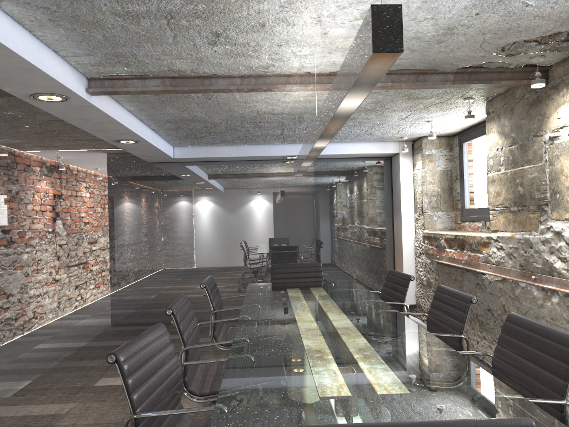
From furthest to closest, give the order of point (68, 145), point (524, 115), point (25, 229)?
1. point (68, 145)
2. point (25, 229)
3. point (524, 115)

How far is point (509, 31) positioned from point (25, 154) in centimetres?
366

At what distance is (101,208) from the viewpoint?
5910mm

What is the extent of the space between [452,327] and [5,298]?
317cm

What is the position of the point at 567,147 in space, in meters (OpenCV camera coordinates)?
(1.66, -0.39, 2.90)

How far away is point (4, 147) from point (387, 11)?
352cm

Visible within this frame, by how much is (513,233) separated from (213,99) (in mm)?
2393

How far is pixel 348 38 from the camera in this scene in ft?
8.11

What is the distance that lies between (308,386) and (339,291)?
2.09 m

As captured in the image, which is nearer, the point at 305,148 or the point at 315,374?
the point at 315,374

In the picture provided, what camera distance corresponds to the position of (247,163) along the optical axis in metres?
6.24

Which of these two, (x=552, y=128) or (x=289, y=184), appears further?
(x=289, y=184)

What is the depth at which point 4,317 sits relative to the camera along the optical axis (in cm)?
366

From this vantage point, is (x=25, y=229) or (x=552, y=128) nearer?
(x=552, y=128)

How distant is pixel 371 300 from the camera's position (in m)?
3.20

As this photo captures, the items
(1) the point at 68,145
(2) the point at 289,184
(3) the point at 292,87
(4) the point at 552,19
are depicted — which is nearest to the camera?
(4) the point at 552,19

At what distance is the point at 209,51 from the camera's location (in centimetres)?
261

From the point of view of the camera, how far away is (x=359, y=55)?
128cm

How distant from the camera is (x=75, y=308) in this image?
503 cm

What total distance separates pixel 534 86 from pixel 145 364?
8.63 feet

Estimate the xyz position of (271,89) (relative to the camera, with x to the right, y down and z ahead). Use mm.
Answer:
(-81, -770, 3068)

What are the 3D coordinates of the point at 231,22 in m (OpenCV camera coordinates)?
(-0.24, -0.87, 2.23)

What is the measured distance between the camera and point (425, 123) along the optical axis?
483cm
